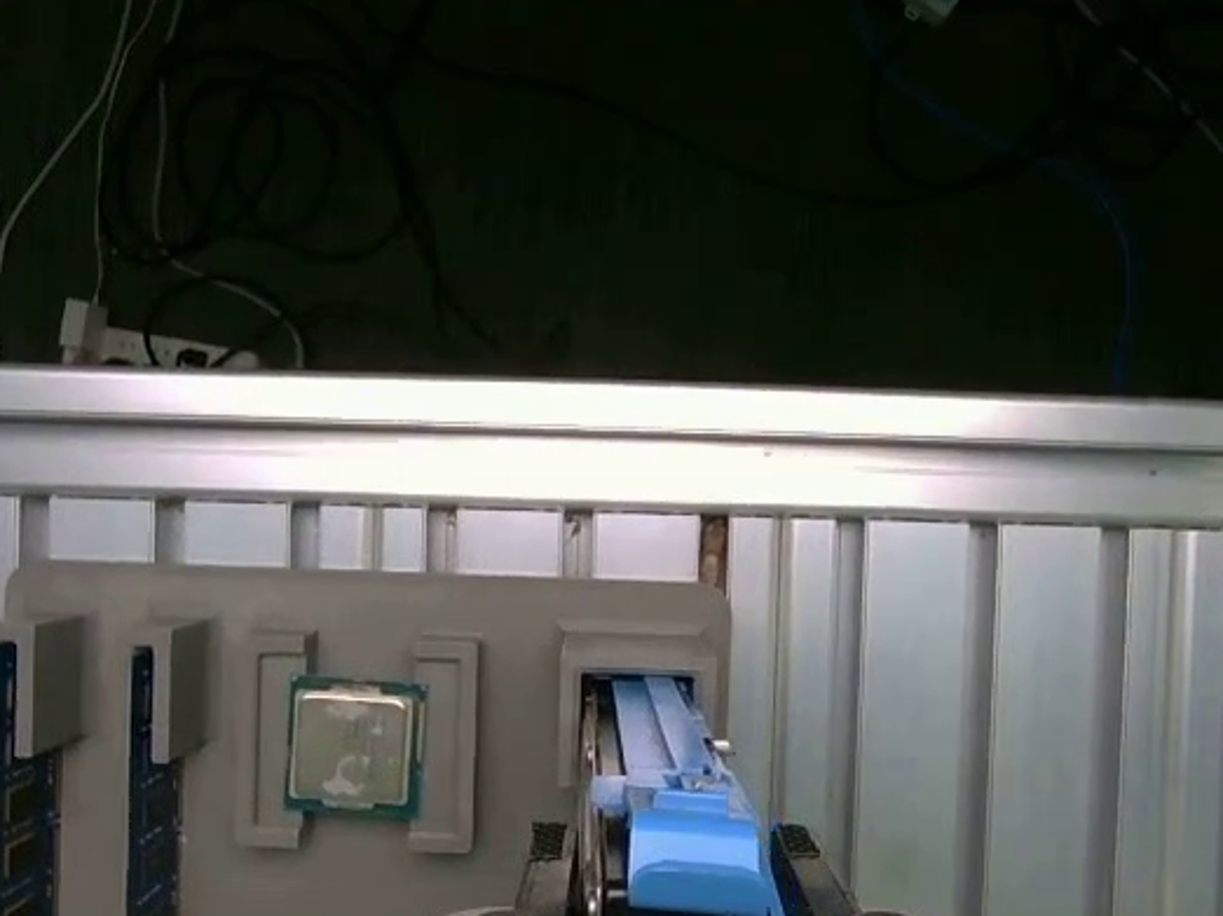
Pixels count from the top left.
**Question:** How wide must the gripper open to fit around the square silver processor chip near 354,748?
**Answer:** ~4 cm

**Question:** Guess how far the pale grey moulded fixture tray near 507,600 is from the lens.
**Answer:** ~26 cm

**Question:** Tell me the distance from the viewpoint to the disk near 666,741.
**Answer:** ~17 cm

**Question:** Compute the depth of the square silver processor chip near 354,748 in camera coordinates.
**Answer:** ~25 cm

